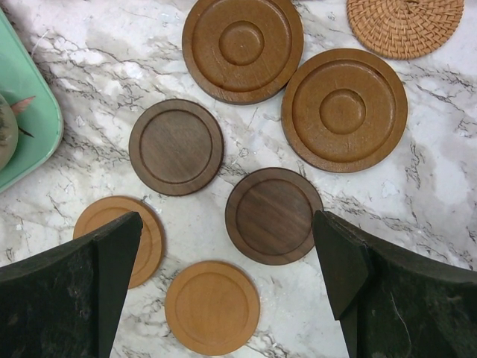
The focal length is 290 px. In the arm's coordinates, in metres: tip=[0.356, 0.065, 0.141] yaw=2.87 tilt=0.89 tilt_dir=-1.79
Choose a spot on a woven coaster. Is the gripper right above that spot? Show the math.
Woven coaster: at (398, 29)
Where the gripper would land: (239, 201)
Gap right in the image ≈ 0.143 m
Gap up in the image ≈ 0.152 m
Image right, in the arm's axes = (cos(yaw), sin(yaw)) = (cos(2.87), sin(2.87)) = (-0.963, 0.268)
Image up, in the arm's axes = (-sin(yaw), cos(yaw)) = (-0.268, -0.963)
Move = gap right × image right + gap up × image up = 0.143 × (-0.963, 0.268) + 0.152 × (-0.268, -0.963) = (-0.178, -0.108) m
New position = tip + move = (0.356, 0.065) + (-0.178, -0.108) = (0.178, -0.043) m
Length of the move = √((-0.178)² + (-0.108)²) = 0.208 m
Lined up (within 0.02 m)? 0.208 ≥ 0.02, so no
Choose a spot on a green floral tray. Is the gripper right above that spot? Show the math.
Green floral tray: at (22, 82)
Where the gripper would land: (239, 201)
Gap right in the image ≈ -0.210 m
Gap up in the image ≈ 0.115 m
Image right, in the arm's axes = (cos(yaw), sin(yaw)) = (cos(2.87), sin(2.87)) = (-0.963, 0.268)
Image up, in the arm's axes = (-sin(yaw), cos(yaw)) = (-0.268, -0.963)
Move = gap right × image right + gap up × image up = -0.210 × (-0.963, 0.268) + 0.115 × (-0.268, -0.963) = (0.171, -0.167) m
New position = tip + move = (0.356, 0.065) + (0.171, -0.167) = (0.527, -0.102) m
Length of the move = √(0.171² + (-0.167)²) = 0.239 m
Lined up (within 0.02 m)? 0.239 ≥ 0.02, so no
